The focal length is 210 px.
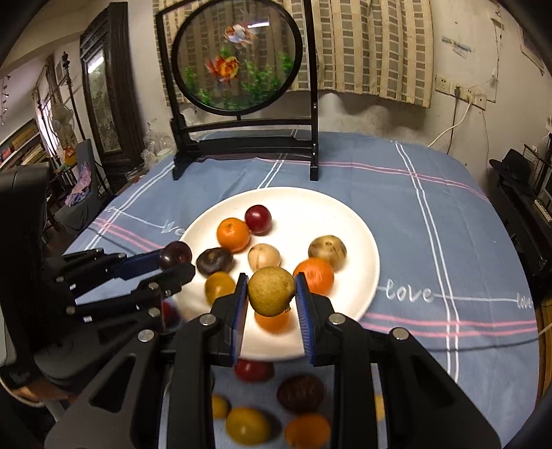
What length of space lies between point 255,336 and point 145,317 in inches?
5.34

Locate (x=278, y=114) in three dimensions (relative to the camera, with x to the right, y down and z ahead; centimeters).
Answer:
(3.0, -58.2, 100.7)

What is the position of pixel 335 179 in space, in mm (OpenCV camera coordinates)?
(124, -92, 402)

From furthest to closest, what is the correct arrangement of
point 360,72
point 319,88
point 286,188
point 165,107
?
point 165,107
point 319,88
point 360,72
point 286,188

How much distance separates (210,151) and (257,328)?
1.463ft

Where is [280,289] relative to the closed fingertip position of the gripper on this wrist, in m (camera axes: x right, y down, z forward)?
(0.002, -0.004, -0.024)

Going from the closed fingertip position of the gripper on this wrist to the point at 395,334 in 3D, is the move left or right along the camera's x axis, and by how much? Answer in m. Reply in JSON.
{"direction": "right", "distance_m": 0.045}

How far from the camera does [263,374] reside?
159 millimetres

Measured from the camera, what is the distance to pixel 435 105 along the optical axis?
680 millimetres

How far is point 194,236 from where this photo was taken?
291 millimetres

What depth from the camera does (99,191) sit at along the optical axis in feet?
5.366

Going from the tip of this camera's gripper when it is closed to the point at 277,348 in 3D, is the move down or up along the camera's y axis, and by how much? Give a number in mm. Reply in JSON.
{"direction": "down", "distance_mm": 78}

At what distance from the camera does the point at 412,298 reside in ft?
0.662

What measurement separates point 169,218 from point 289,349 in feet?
0.998

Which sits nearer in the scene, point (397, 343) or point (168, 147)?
point (397, 343)

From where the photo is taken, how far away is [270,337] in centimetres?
19.5

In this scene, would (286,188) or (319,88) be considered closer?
(286,188)

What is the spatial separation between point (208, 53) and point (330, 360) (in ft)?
1.718

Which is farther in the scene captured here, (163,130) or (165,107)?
(163,130)

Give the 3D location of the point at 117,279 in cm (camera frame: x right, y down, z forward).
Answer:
(-25.0, 8.6, 26.6)

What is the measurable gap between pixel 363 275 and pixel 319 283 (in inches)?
2.30

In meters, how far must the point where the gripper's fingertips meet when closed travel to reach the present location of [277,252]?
0.120

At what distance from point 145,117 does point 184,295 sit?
63.40 inches

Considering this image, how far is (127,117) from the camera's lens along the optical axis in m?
1.082

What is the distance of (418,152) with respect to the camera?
0.447 metres

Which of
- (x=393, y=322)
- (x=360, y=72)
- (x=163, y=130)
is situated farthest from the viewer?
(x=163, y=130)

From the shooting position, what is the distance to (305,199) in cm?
32.3
